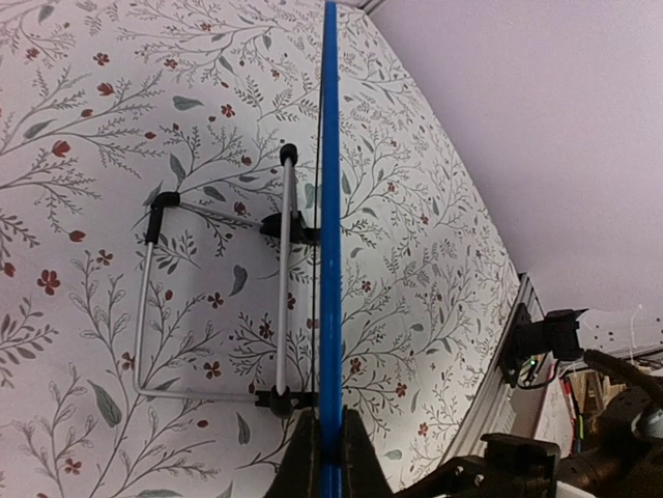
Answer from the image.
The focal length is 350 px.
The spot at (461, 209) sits 23.8 inches from the camera.
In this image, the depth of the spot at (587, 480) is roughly 6.0 inches.
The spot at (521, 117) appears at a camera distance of 24.4 inches.
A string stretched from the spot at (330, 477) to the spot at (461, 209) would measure 23.3 inches.
